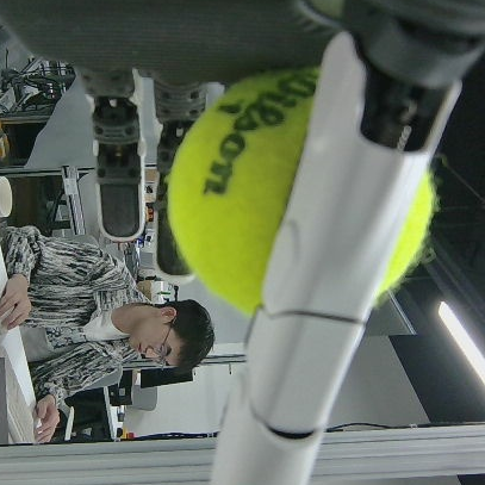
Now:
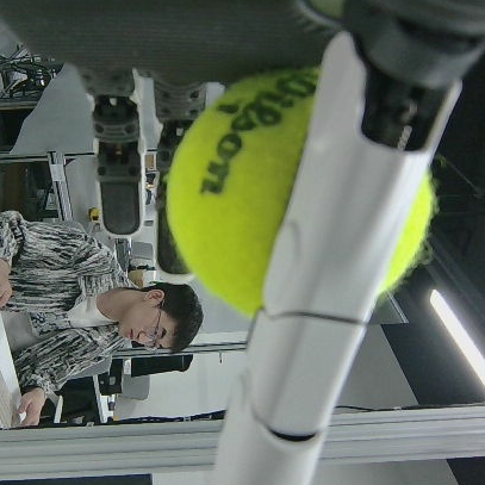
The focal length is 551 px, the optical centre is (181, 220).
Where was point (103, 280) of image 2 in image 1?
[117, 296]
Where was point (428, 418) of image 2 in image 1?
[441, 436]
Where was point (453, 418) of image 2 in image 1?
[468, 436]
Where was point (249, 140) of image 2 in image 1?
moved
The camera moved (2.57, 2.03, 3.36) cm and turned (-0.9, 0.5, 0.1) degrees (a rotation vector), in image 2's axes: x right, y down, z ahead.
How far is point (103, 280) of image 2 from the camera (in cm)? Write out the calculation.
In image 1: (117, 296)
Lens distortion: small
Without the rotation = (117, 296) rotated by (0.9, -0.5, -0.1) degrees = (112, 287)
Parallax in x = 112 − 103 = 9 px, too small to triangulate
Depth ≈ 178.4 cm
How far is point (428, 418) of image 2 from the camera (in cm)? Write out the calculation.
In image 1: (441, 436)
Lens distortion: small
Without the rotation = (441, 436) rotated by (0.9, -0.5, -0.1) degrees = (434, 425)
Parallax in y = 425 − 418 = 7 px, too small to triangulate
Depth ≈ 68.8 cm
